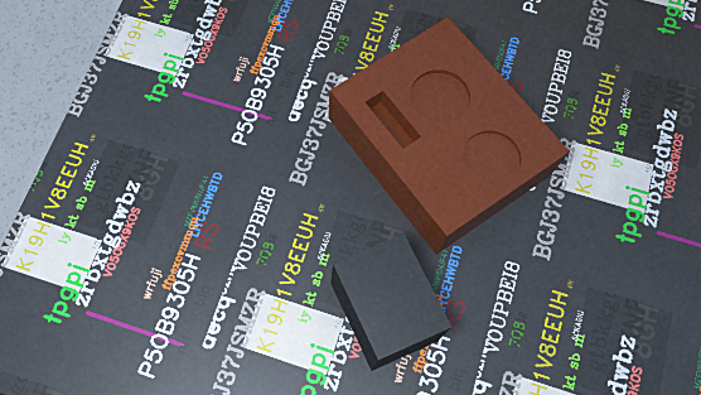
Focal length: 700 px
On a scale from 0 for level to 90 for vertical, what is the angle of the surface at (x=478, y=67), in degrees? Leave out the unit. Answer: 0
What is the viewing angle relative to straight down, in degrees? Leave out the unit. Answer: 22
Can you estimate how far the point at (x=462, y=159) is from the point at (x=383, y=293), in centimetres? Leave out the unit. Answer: 13
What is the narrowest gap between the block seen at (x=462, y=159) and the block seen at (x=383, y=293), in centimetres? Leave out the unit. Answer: 3
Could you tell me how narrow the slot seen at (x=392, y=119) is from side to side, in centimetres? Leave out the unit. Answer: 2
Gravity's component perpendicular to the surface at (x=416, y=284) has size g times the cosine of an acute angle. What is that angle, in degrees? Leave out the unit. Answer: 0
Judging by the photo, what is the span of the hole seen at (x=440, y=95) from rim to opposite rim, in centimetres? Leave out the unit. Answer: 5
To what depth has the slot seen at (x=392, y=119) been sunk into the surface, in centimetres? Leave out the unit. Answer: 2
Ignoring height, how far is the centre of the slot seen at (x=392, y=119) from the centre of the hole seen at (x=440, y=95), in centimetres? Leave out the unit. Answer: 4
